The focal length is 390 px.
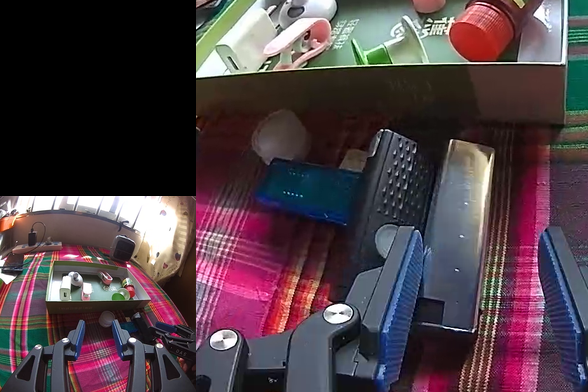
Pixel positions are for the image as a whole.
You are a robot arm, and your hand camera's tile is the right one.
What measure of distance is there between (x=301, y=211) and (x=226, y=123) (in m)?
0.11

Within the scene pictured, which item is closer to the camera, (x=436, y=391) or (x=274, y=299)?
(x=436, y=391)

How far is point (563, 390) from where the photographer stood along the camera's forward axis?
0.10m

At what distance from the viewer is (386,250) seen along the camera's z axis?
0.414 feet

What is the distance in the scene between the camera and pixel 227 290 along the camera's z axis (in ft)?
0.55

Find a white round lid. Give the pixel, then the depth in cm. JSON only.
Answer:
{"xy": [280, 134], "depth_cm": 18.3}

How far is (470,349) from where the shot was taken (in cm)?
12.2

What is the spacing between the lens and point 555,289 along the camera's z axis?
92mm

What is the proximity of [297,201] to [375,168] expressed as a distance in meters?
0.04

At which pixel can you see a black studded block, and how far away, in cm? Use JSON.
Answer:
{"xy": [397, 191], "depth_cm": 13.7}

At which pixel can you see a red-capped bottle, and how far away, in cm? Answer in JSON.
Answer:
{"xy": [498, 13], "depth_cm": 16.5}

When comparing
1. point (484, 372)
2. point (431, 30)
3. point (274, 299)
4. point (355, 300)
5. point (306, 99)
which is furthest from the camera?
point (431, 30)

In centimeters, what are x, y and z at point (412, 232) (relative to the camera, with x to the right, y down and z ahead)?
(0.6, 1.1, 11.4)

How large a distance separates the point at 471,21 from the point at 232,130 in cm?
15.7

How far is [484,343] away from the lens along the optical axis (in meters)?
0.12

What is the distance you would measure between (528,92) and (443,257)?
0.07m

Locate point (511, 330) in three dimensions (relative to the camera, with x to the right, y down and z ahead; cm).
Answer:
(3.7, 4.6, 12.1)

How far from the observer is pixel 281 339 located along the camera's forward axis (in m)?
0.09

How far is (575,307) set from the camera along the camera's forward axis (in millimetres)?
78

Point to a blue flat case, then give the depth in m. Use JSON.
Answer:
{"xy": [308, 191], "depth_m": 0.164}

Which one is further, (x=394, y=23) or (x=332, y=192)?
(x=394, y=23)

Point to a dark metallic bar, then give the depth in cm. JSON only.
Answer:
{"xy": [460, 223], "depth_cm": 13.0}

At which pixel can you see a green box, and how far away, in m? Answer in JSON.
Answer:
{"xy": [384, 96], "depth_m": 0.172}
